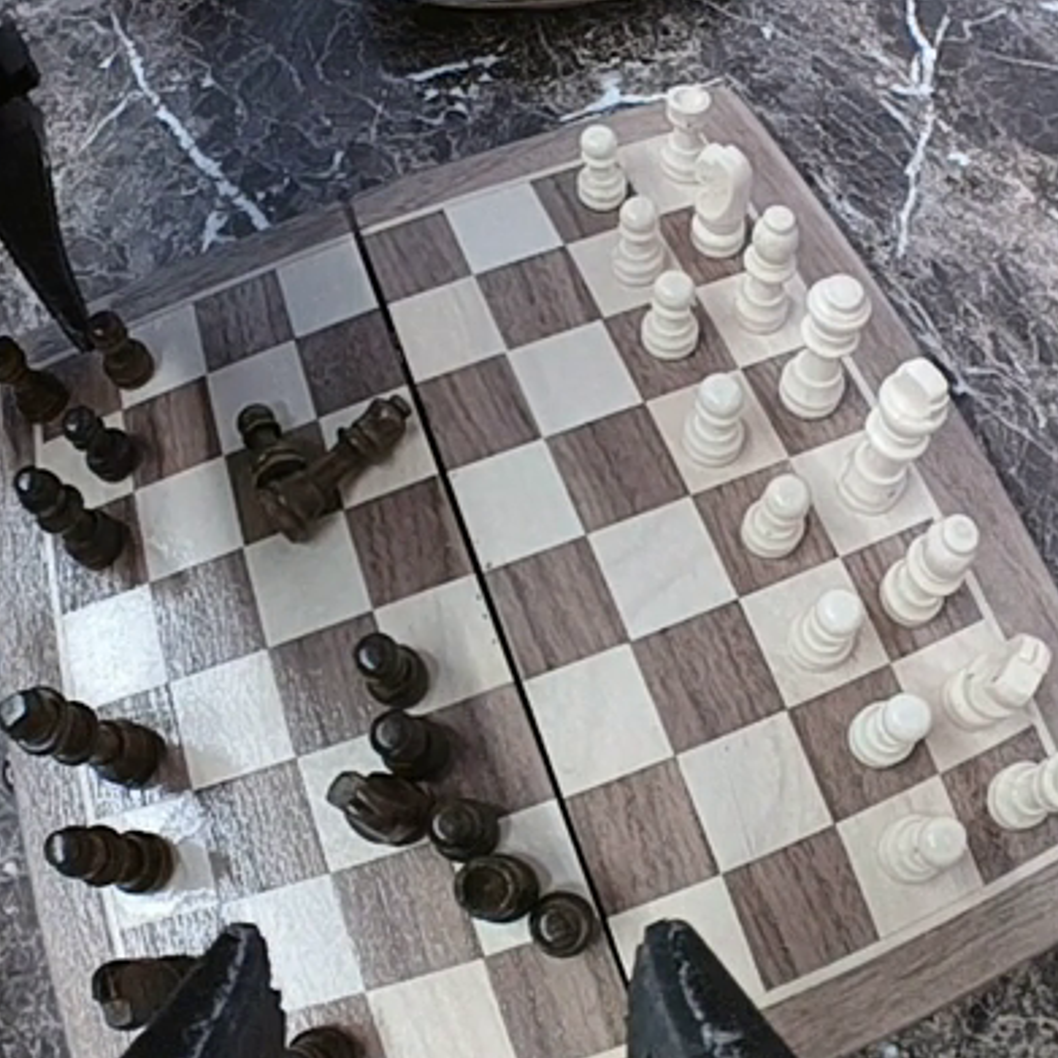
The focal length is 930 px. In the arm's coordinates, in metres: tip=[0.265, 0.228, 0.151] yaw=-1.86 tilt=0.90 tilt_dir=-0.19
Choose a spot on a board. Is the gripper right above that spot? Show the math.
Board: pixel (539, 537)
Where the gripper would land: (522, 941)
Gap right in the picture ≈ 0.008 m
Gap up in the picture ≈ 0.100 m
Picture right, in the arm's axes = (cos(yaw), sin(yaw)) = (cos(-1.86), sin(-1.86)) = (-0.285, -0.958)
Picture up, in the arm's axes = (-sin(yaw), cos(yaw)) = (0.958, -0.285)
Move = gap right × picture right + gap up × picture up = 0.008 × (-0.285, -0.958) + 0.100 × (0.958, -0.285) = (0.094, -0.036) m
New position = tip + move = (0.265, 0.228) + (0.094, -0.036) = (0.359, 0.192) m
Length of the move = √(0.094² + (-0.036)²) = 0.101 m
Lined up (within 0.02 m)? 0.101 ≥ 0.02, so no
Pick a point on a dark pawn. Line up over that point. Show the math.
Dark pawn: pixel (112, 453)
Where the gripper would land: (522, 941)
Gap right in the picture ≈ -0.117 m
Gap up in the picture ≈ 0.132 m
Picture right, in the arm's axes = (cos(yaw), sin(yaw)) = (cos(-1.86), sin(-1.86)) = (-0.285, -0.958)
Picture up, in the arm's axes = (-sin(yaw), cos(yaw)) = (0.958, -0.285)
Move = gap right × picture right + gap up × picture up = -0.117 × (-0.285, -0.958) + 0.132 × (0.958, -0.285) = (0.160, 0.074) m
New position = tip + move = (0.265, 0.228) + (0.160, 0.074) = (0.425, 0.302) m
Length of the move = √(0.160² + 0.074²) = 0.176 m
Lined up before moving (within 0.02 m)? 0.176 ≥ 0.02, so no
